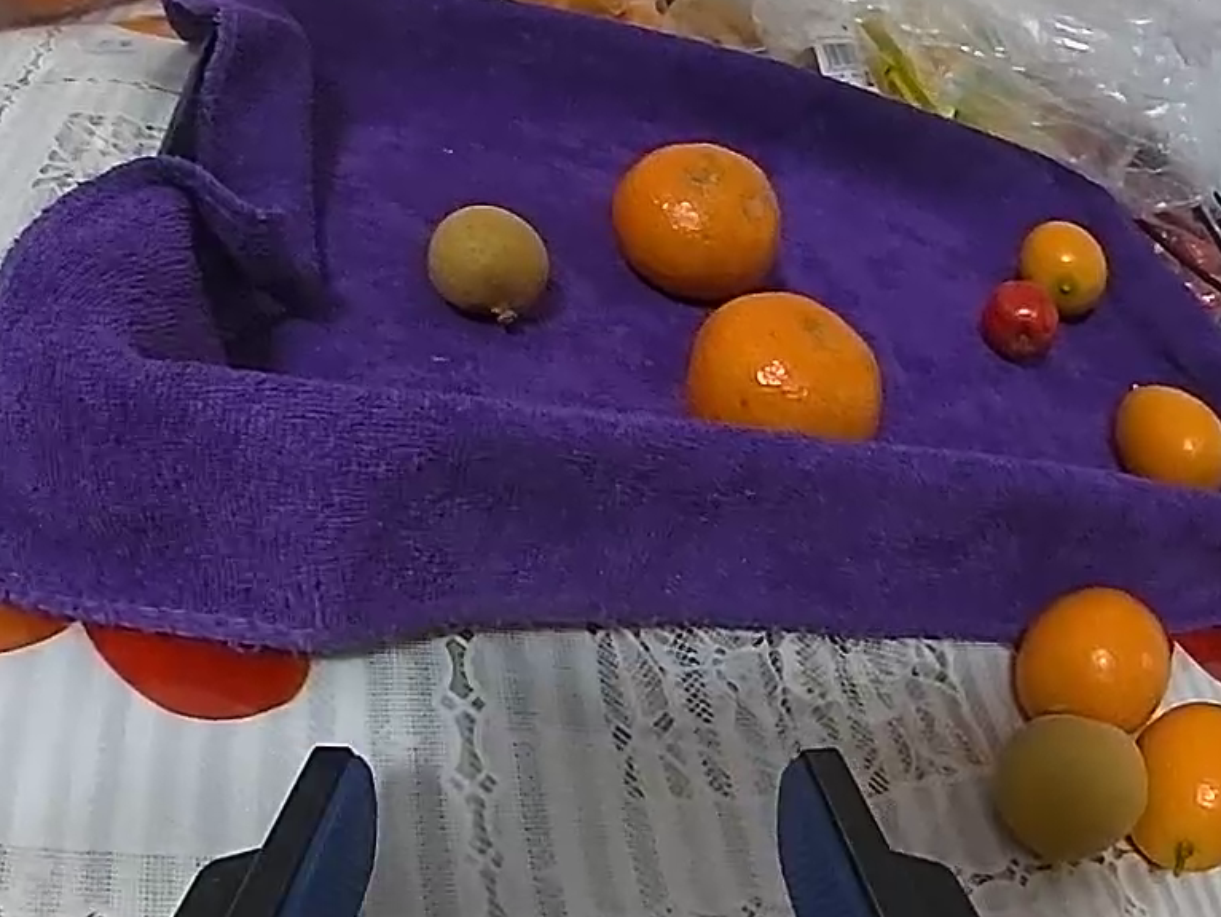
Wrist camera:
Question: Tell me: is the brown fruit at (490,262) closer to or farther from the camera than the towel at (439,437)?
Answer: farther

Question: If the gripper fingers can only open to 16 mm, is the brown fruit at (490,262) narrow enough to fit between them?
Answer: no

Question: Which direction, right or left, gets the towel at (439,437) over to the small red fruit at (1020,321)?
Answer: right

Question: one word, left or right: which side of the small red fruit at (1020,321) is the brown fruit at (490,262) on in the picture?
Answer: left

